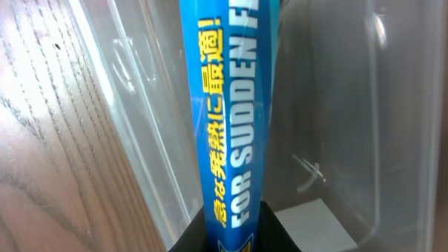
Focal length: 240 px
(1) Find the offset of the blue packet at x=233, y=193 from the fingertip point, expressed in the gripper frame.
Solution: left by 0.00m, up by 0.03m, back by 0.03m
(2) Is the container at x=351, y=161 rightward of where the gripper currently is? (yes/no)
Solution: yes
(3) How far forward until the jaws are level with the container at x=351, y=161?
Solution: about 0.13m
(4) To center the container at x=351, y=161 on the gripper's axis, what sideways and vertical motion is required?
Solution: right by 0.11m, down by 0.05m
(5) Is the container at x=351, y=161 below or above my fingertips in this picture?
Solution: above
